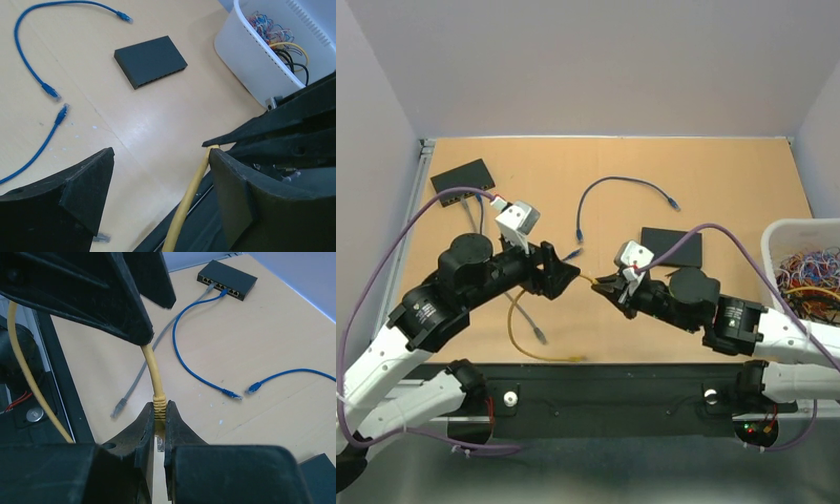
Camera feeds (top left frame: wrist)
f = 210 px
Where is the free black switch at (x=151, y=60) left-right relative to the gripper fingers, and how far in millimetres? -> Left: 36 millimetres
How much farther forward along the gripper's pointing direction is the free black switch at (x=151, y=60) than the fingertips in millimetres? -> 355 millimetres
